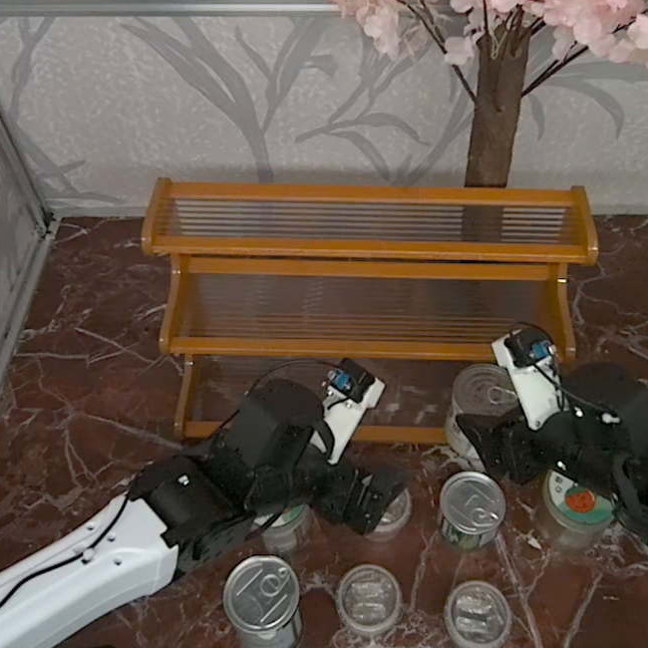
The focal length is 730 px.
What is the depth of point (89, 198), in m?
1.25
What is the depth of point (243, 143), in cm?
116.9
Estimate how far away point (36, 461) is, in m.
0.95
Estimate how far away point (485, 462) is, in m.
0.72
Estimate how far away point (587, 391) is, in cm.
61.0
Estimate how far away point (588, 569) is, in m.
0.86
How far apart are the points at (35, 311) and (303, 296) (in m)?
0.41
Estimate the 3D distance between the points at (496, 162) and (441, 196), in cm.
10.9
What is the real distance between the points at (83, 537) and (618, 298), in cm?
86.4
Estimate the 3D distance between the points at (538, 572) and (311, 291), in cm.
50.8
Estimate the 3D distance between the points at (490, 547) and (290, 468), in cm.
36.5
